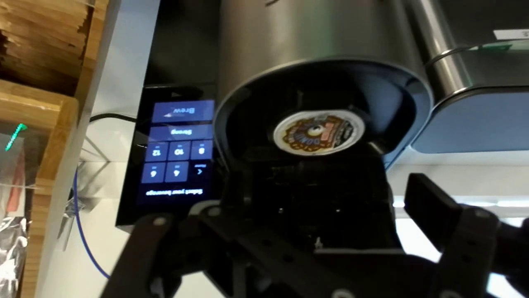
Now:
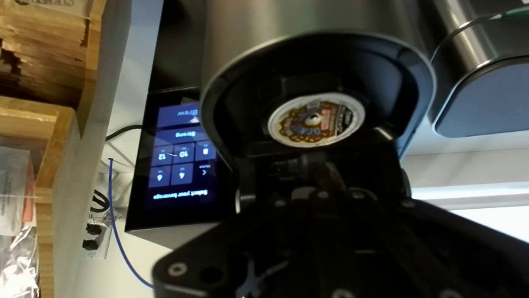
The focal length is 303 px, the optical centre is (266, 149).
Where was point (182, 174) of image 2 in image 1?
[176, 172]
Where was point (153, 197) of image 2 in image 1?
[146, 193]
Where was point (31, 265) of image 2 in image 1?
[12, 256]
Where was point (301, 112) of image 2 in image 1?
[308, 122]
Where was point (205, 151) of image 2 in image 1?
[201, 151]
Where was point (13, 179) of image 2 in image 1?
[2, 167]
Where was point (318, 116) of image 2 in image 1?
[321, 127]
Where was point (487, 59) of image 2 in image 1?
[463, 87]
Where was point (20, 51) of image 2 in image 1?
[9, 31]
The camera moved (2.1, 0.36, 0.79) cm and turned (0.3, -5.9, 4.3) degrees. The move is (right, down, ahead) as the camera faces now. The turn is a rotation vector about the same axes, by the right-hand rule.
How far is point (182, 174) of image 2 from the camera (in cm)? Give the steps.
Match in image 1: (176, 172)
Lens distortion: small
Without the rotation = (176, 172) rotated by (-0.3, 5.9, -4.3) degrees = (211, 178)
Parallax in x = 211 − 182 = 29 px
Pixels from centre = 211 − 266 = -55 px
Depth = (focal length × move right − pixels from centre × move ahead) ÷ parallax = (303 × 2.1 − (-55) × 0.79) ÷ 29 = (636.3 − (-43.45)) ÷ 29 = 679.75 ÷ 29 = 23.4 cm
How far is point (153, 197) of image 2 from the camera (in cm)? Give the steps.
Match in image 1: (146, 193)
Lens distortion: small
Without the rotation = (146, 193) rotated by (-0.3, 5.9, -4.3) degrees = (184, 201)
Parallax in x = 184 − 153 = 31 px
Pixels from centre = 184 − 266 = -82 px
Depth = (focal length × move right − pixels from centre × move ahead) ÷ parallax = (303 × 2.1 − (-82) × 0.79) ÷ 31 = (636.3 − (-64.78)) ÷ 31 = 701.08 ÷ 31 = 22.6 cm
